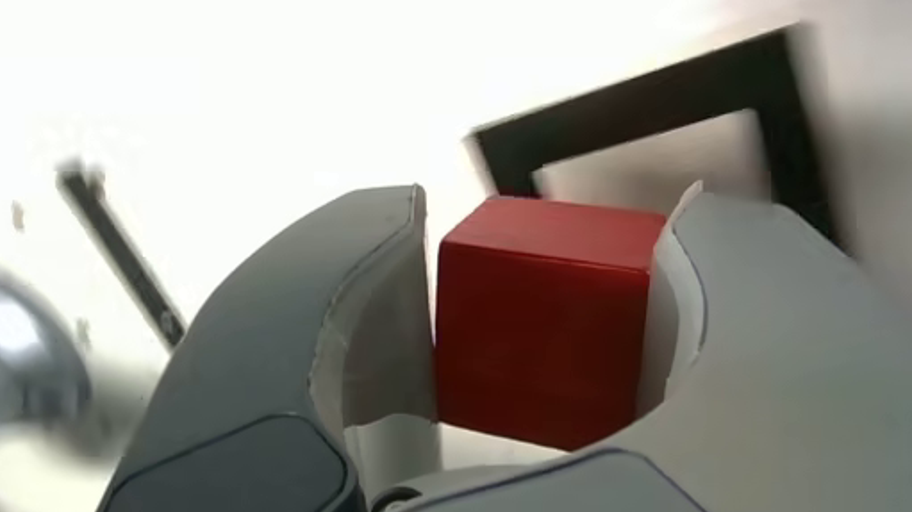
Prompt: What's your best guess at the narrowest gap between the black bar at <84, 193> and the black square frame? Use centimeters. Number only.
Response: 17.2

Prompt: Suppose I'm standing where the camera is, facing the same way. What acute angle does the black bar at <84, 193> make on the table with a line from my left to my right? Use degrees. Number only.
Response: 65

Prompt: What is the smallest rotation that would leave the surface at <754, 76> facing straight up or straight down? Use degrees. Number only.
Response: 0

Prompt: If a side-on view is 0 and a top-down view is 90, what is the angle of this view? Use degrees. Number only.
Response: 55

